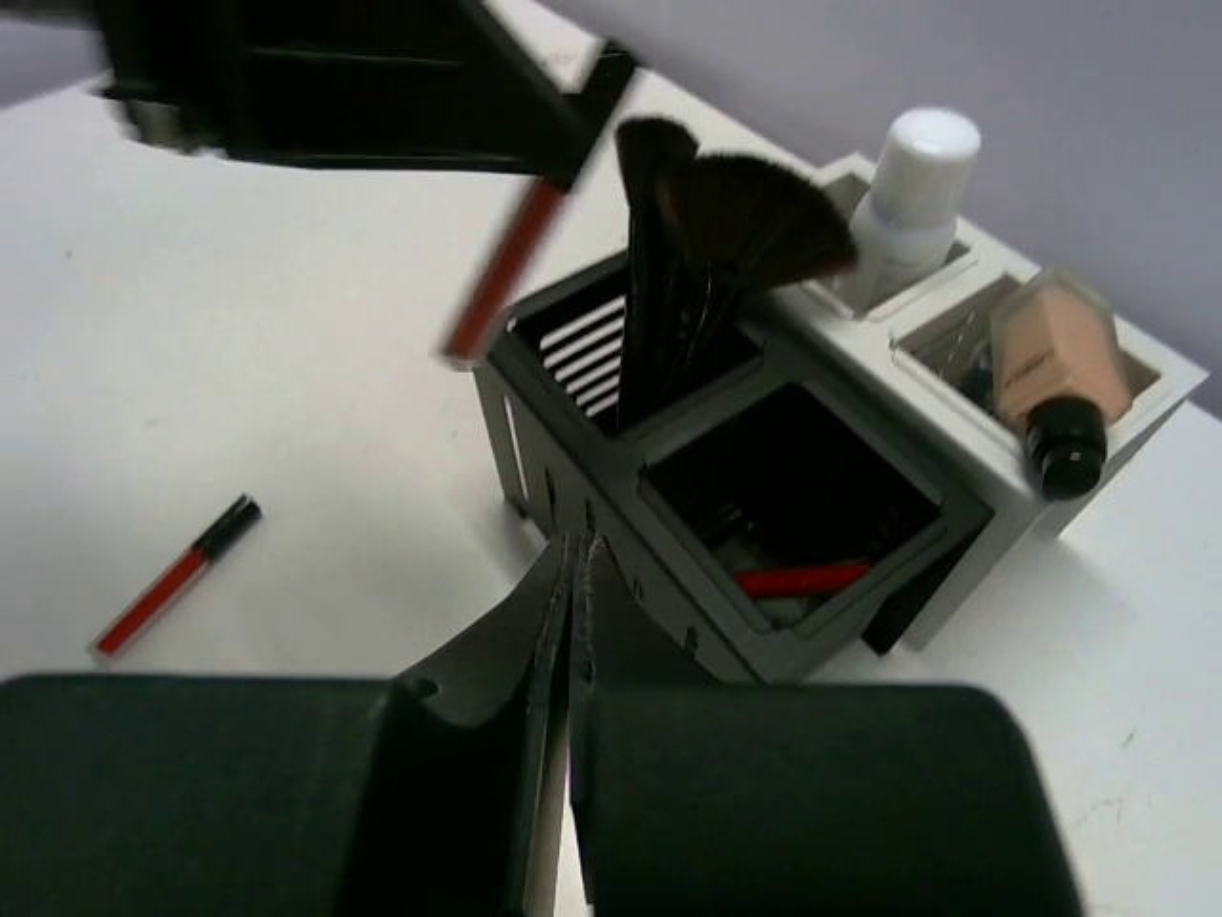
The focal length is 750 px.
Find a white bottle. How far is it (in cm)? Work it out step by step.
Pixel: (905, 218)
Edges: (863, 199), (954, 226)
Span in the image = √((954 - 863)² + (226 - 199)²) = 95 px
Actual span ≈ 3.9 cm
Distance from the camera = focal length × actual span / span in the image = 750 × 3.9 / 95 = 30.8 cm
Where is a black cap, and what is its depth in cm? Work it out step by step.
Pixel: (1066, 430)
Edges: (1067, 398), (1067, 499)
Span in the image = 499 - 398 = 101 px
Actual span ≈ 3.5 cm
Distance from the camera = focal length × actual span / span in the image = 750 × 3.5 / 101 = 26.0 cm
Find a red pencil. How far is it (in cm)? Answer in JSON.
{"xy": [243, 514], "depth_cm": 40.3}
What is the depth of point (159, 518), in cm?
41.2
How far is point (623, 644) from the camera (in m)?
0.090
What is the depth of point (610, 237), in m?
0.542
